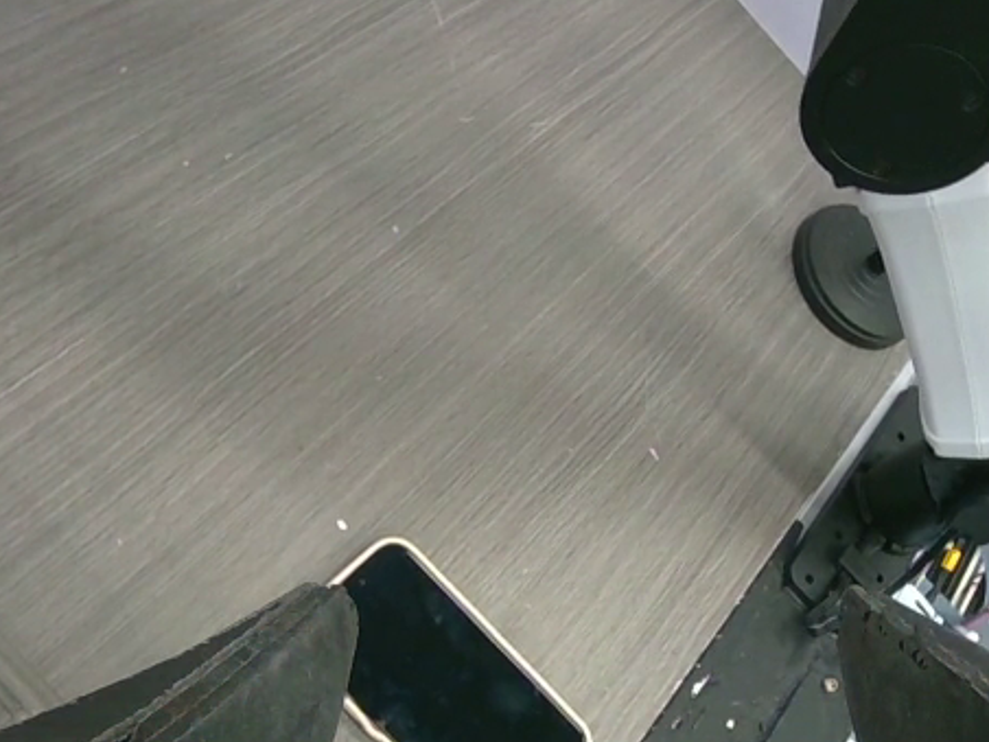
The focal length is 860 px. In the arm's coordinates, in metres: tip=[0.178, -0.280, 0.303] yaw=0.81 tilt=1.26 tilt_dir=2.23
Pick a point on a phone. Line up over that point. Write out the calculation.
Phone: at (443, 692)
Spot straight below the gripper: (337, 732)
Offset right in the picture: about 0.046 m
Offset up in the picture: about 0.020 m
Picture right, in the arm's axes = (cos(yaw), sin(yaw)) = (cos(0.81), sin(0.81)) = (0.689, 0.724)
Picture up, in the arm's axes = (-sin(yaw), cos(yaw)) = (-0.724, 0.689)
Move = offset right * picture right + offset up * picture up = 0.046 * (0.689, 0.724) + 0.020 * (-0.724, 0.689) = (0.017, 0.047) m
New position = tip + move = (0.178, -0.280) + (0.017, 0.047) = (0.195, -0.233) m
Distance to move = sqrt(0.017^2 + 0.047^2) = 0.050 m
Lined up to begin with (within 0.02 m)? 0.050 >= 0.02, so no
